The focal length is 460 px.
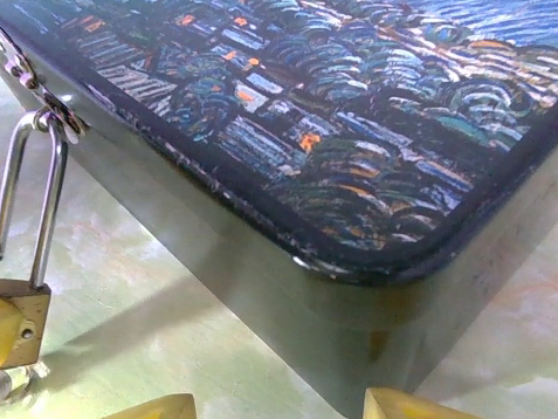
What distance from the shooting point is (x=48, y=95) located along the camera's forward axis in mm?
128

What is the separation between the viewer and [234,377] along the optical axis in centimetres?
13.7

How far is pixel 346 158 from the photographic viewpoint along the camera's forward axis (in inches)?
2.75

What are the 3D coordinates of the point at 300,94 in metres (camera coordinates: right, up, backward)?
(0.004, 0.020, -0.080)

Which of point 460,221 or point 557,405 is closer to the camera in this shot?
point 460,221

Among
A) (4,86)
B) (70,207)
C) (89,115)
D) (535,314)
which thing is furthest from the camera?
(4,86)

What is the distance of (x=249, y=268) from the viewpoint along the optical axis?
9.0 cm

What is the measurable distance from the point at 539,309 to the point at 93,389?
141 mm

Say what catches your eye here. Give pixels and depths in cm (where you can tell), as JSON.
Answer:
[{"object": "painted tin box", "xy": [339, 94], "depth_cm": 7.8}, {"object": "silvery ring", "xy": [5, 390]}]

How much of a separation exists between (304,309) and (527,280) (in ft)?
0.315

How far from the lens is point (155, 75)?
91 millimetres

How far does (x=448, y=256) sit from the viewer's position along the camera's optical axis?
62 mm

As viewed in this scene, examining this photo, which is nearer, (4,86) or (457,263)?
(457,263)

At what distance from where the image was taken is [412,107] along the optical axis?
7.4 centimetres

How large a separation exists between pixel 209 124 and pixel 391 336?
1.86 inches

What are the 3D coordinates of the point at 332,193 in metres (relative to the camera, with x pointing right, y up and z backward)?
(0.008, 0.002, -0.067)

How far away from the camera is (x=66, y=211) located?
19.3 centimetres
